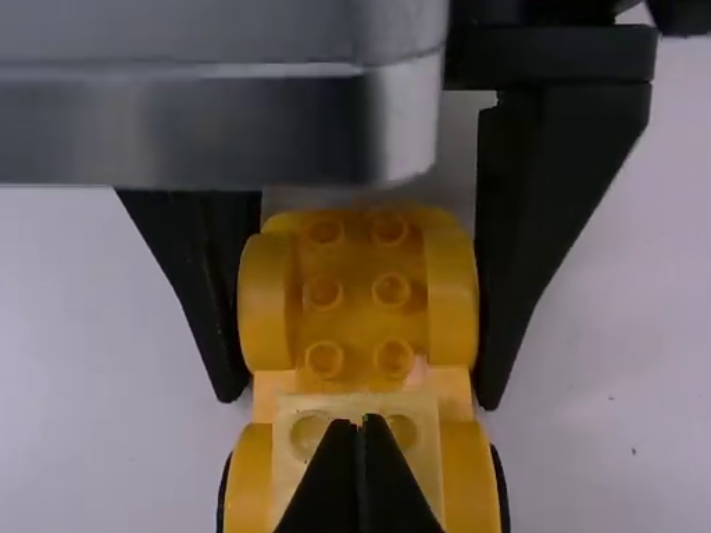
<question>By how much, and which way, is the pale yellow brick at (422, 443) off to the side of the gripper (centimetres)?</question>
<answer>right: 1.3 cm</answer>
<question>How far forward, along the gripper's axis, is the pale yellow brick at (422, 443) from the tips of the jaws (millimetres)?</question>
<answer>7 mm</answer>
